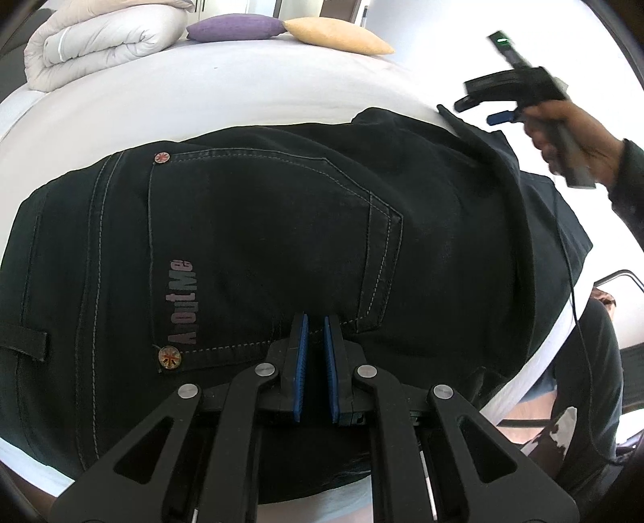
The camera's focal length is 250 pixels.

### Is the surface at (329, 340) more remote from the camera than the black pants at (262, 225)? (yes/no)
No.

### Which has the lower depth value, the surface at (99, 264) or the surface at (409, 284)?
The surface at (99, 264).

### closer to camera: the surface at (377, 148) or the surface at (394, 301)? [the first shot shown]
The surface at (394, 301).

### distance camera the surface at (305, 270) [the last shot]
Around 5.1 inches.

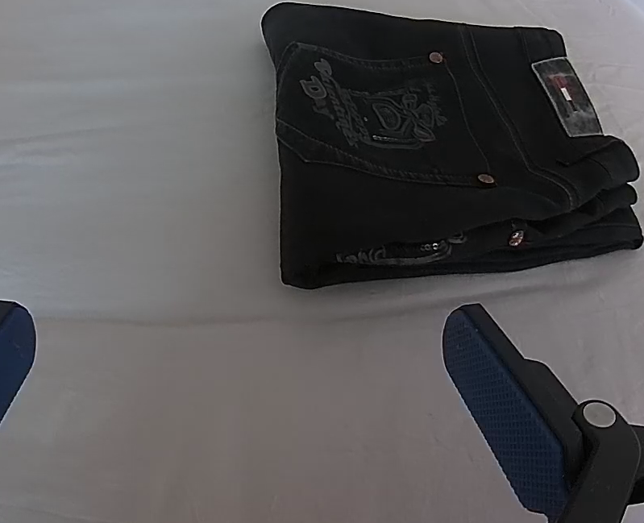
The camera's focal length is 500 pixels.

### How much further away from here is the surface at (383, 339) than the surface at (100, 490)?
Around 2.2 inches.

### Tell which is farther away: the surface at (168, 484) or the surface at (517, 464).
The surface at (168, 484).

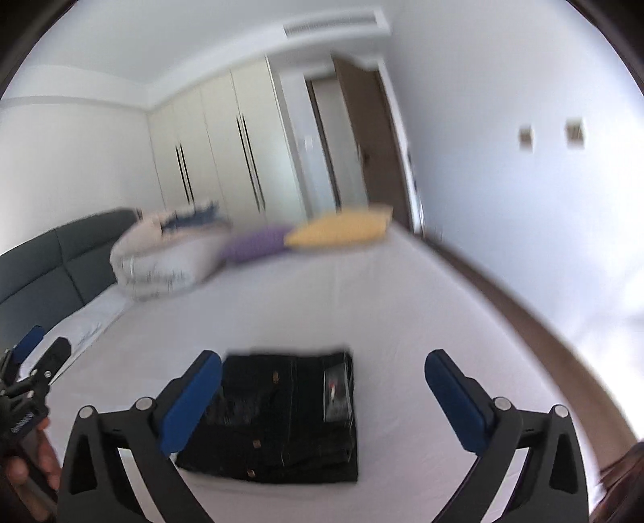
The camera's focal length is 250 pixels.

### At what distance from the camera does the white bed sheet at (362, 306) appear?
Around 22.8 inches.

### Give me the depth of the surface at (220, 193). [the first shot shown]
Around 5.2 inches.

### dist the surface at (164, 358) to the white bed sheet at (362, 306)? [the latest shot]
Around 21.6 inches.

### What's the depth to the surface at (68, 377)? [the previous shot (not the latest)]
Around 8.2 inches.

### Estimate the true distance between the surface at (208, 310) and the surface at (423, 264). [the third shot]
Around 28.1 inches.

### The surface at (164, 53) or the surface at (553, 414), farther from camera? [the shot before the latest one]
The surface at (164, 53).

